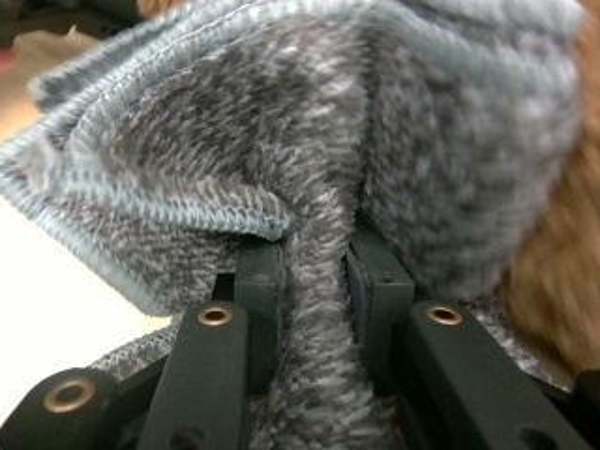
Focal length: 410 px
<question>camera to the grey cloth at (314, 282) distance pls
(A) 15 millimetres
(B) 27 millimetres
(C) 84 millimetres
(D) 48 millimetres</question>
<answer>(C)</answer>
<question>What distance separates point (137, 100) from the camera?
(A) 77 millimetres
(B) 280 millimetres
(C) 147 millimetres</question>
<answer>(A)</answer>
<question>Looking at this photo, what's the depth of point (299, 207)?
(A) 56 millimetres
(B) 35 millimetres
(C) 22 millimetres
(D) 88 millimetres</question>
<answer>(D)</answer>
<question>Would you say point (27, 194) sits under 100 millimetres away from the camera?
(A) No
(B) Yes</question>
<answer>(B)</answer>
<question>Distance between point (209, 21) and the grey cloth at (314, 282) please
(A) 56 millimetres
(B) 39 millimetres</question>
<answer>(A)</answer>
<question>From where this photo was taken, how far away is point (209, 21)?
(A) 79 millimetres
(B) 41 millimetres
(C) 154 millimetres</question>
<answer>(A)</answer>
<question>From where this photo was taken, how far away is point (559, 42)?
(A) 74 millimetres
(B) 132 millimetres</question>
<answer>(A)</answer>
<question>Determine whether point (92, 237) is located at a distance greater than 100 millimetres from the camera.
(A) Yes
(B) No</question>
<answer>(B)</answer>
